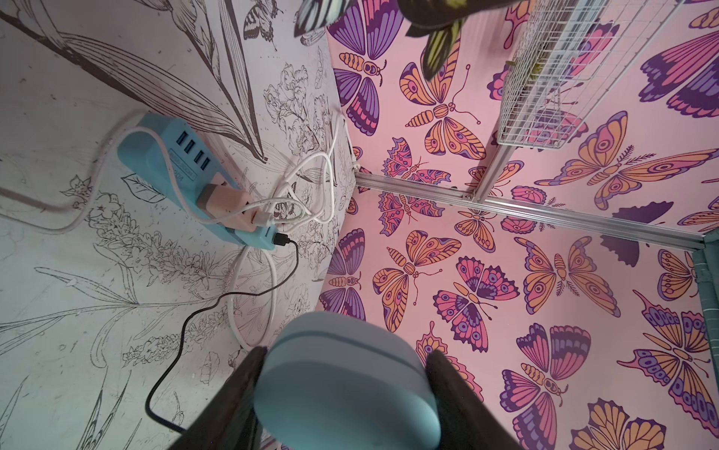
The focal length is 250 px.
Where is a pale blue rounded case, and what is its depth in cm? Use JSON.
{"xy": [343, 392], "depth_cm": 7.5}
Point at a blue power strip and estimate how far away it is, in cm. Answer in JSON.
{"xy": [198, 169], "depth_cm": 23.7}
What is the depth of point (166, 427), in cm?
29.8
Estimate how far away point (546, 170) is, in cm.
62.8
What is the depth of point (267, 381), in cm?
7.6
